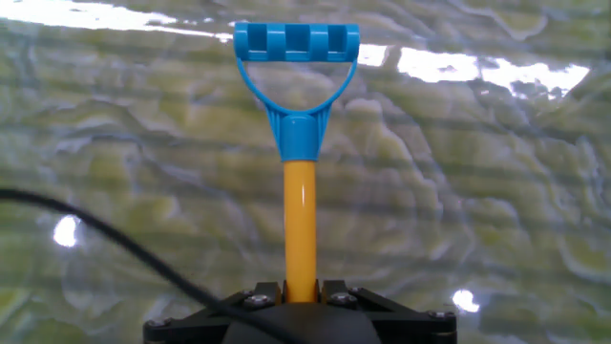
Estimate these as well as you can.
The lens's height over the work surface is 34.8cm.
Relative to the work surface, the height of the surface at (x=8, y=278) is 0.0cm.
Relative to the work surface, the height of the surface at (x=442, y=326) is 22.0cm.
